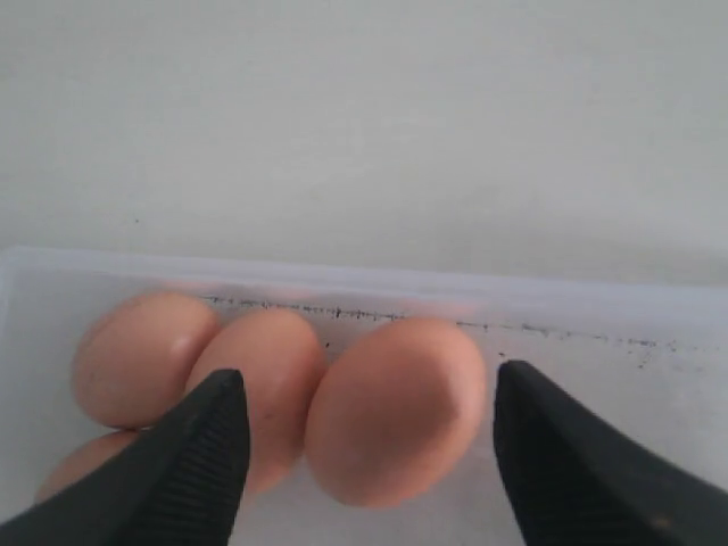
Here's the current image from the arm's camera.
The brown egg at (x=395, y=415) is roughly 2.2 inches across.
